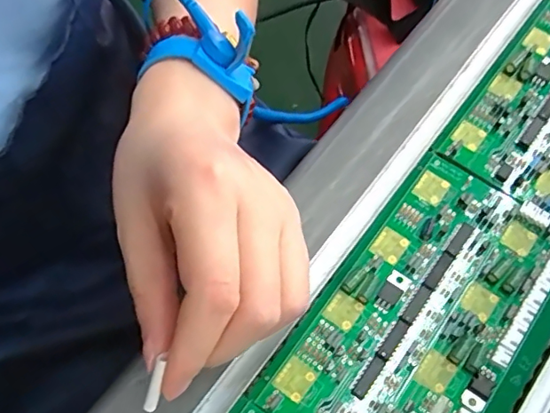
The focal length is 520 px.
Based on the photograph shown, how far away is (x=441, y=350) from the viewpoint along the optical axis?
0.733ft

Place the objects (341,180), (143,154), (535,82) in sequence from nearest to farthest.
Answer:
1. (143,154)
2. (341,180)
3. (535,82)

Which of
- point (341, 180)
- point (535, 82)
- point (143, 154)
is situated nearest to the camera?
point (143, 154)

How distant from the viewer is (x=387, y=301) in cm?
23.4

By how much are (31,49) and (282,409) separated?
208 millimetres

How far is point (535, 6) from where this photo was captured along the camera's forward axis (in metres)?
0.309

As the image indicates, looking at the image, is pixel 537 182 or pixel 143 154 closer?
pixel 143 154

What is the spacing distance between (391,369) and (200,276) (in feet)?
0.356

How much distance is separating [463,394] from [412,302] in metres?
0.047

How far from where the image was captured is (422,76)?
28.0 centimetres

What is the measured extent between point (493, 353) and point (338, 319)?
0.236ft

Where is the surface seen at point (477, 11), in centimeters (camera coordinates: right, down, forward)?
(11.7, -10.9, 29.9)

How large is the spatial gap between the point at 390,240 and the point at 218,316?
118mm

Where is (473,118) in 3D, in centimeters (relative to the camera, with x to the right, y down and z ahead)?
(10.9, -4.7, 28.0)

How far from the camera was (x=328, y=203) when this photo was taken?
0.251 meters

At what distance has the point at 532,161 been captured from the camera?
0.261 metres

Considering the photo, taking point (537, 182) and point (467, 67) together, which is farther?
point (467, 67)

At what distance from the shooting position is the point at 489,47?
29.1 cm

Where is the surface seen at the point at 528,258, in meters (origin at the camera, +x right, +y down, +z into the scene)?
(0.124, 0.026, 0.240)

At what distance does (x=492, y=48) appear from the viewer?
0.291 meters

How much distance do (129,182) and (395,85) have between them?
151mm

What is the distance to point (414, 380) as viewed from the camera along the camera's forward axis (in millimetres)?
220
